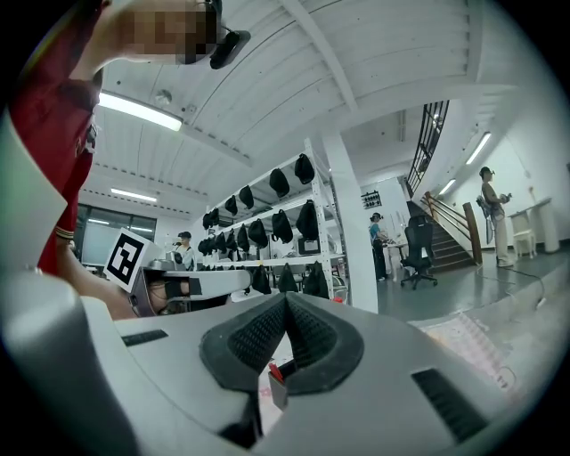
**Question:** Range to the spot at pixel (x=196, y=190)?
**Answer:** 306 centimetres.

**Question:** Range to the spot at pixel (x=399, y=140)?
**Answer:** 418 centimetres.

**Question:** Range to the spot at pixel (x=212, y=117)?
**Answer:** 140 centimetres.

